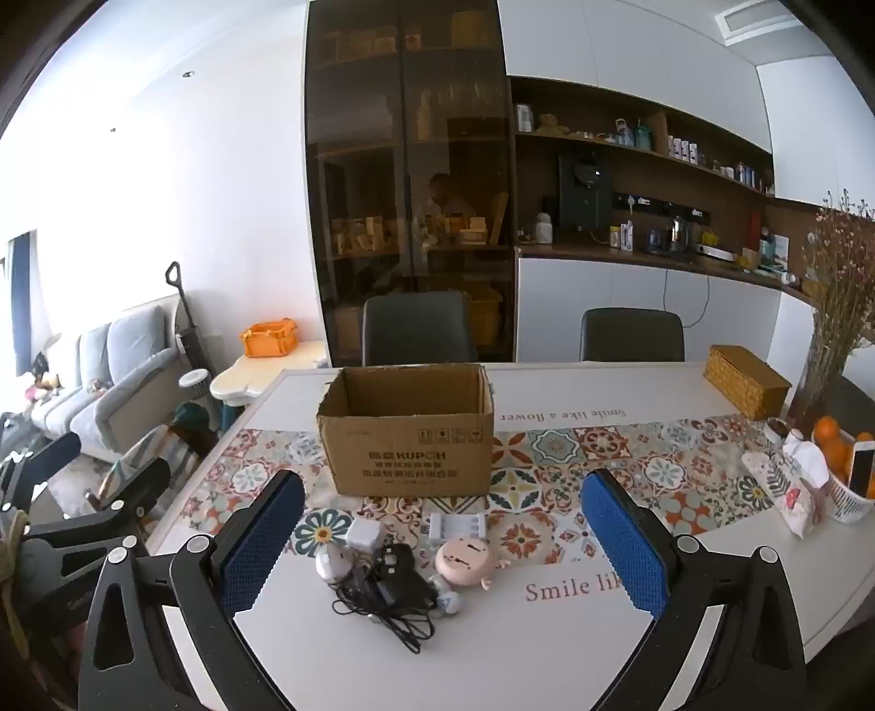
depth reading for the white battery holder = 419mm.
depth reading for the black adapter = 336mm.
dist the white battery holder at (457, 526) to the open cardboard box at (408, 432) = 144mm.
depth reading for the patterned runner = 536mm.
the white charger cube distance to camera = 389mm.
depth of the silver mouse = 347mm.
